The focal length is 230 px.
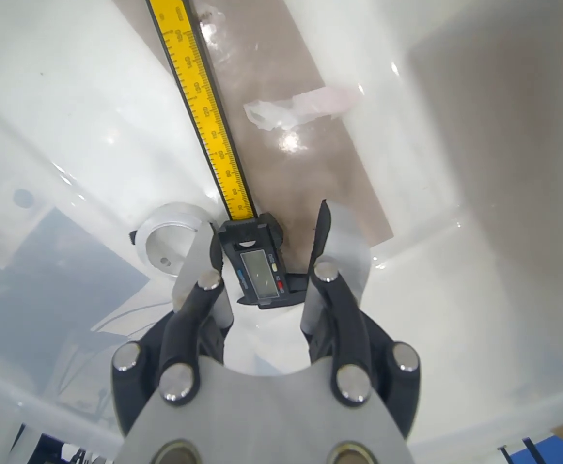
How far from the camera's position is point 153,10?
80 millimetres

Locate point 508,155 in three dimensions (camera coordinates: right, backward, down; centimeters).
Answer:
(12.1, -12.0, -4.1)

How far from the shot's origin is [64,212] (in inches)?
5.21

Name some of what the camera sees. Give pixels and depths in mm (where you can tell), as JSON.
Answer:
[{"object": "brown sheet", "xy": [299, 164], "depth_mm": 120}, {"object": "silver ring", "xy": [166, 236]}, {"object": "caliper", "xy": [203, 104], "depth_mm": 98}]

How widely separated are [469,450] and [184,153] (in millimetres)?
689

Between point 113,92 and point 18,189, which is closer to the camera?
point 113,92

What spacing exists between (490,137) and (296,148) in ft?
0.325

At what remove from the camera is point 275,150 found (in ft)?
0.380

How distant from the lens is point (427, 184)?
128 millimetres

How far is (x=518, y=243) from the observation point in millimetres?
152

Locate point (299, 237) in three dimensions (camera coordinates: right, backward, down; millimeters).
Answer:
(11, -145, 3)

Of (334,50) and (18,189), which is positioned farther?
(18,189)

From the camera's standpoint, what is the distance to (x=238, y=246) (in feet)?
0.424

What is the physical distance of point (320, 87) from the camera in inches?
3.99

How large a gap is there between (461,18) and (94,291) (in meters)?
0.272

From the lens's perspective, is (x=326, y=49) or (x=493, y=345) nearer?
(x=326, y=49)

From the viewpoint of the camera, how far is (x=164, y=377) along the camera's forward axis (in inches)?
2.20

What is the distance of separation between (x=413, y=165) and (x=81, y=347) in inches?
12.78
